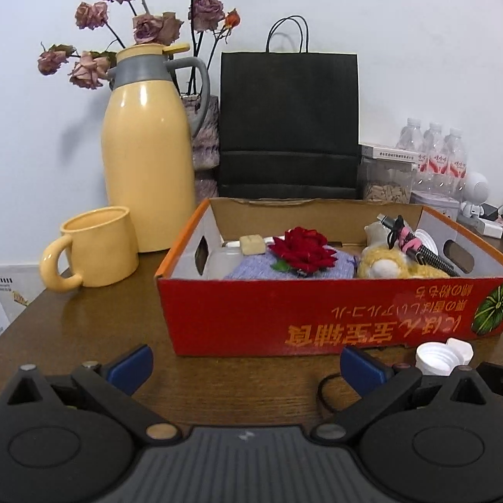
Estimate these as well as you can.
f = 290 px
Question: After rotating the image 180 degrees, is the red rose at (303,250) on the left or right of the yellow jug?
Answer: Left.

Question: To line the red rose at (303,250) up vertically with the yellow jug in the picture, must the red rose at (303,250) slide to the left?
Answer: Yes.

Question: Would you advise leaving a smaller empty area for the yellow jug than for the red rose at (303,250) on a desk?
Answer: No.

